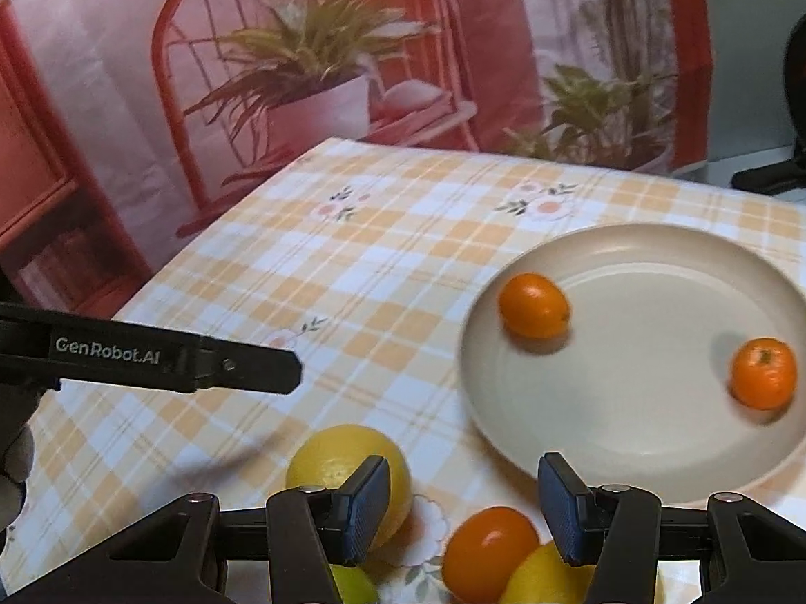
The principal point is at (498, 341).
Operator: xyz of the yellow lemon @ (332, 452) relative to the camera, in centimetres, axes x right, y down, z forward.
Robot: [-5.5, 4.5, 20.6]
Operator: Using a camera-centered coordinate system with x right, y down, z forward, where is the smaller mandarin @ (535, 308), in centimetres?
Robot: [3.8, -1.9, 27.2]
